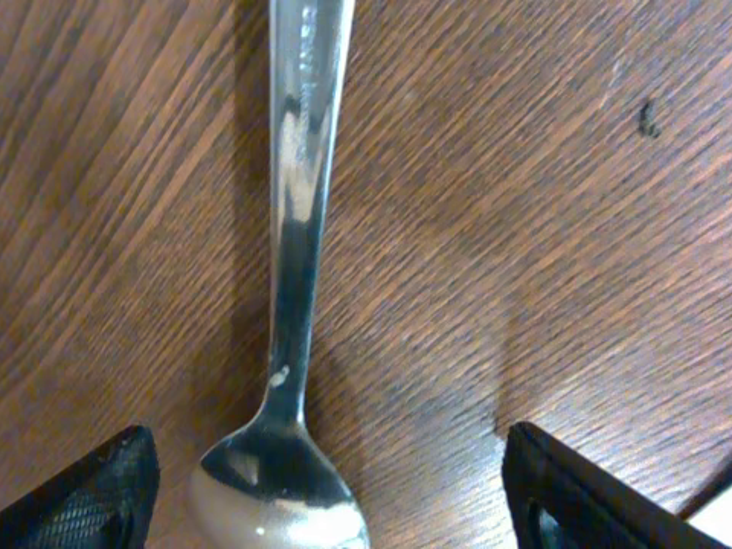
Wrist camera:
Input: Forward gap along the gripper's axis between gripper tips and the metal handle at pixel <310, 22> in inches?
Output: 0.7 inches
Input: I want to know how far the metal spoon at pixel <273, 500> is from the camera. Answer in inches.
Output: 3.8 inches
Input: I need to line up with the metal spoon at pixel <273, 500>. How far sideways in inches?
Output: 0.4 inches to the left
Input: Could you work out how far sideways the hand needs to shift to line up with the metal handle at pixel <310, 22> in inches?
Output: 0.1 inches to the left
